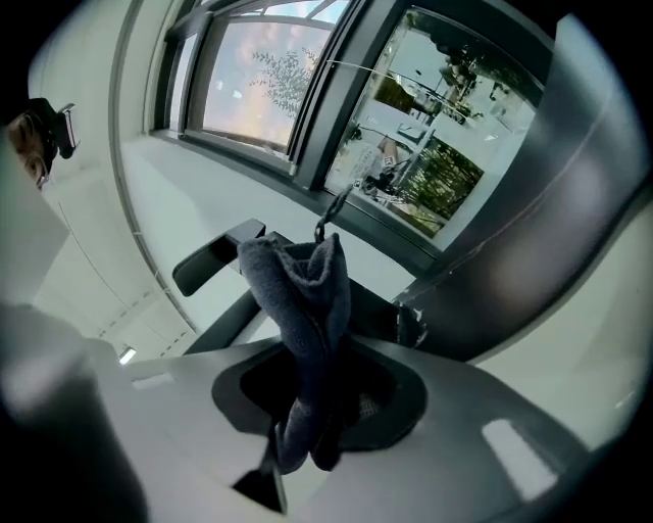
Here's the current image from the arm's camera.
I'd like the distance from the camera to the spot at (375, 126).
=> The spot at (375, 126) appears at a camera distance of 38.1 centimetres.
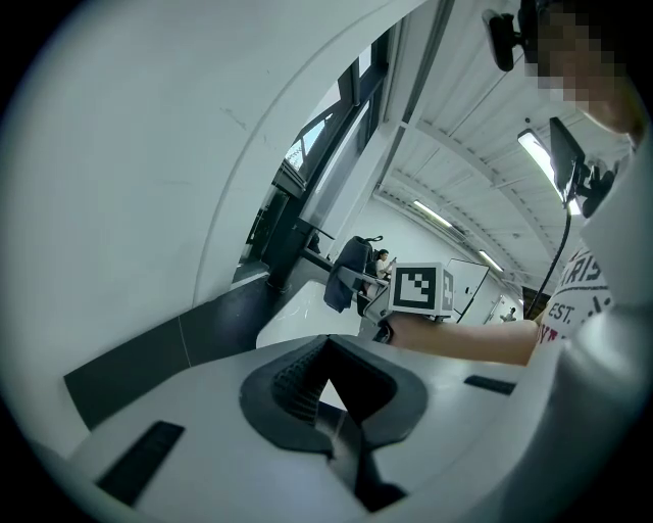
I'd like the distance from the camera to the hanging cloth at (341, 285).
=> The hanging cloth at (341, 285) appears at a camera distance of 29.5 centimetres.
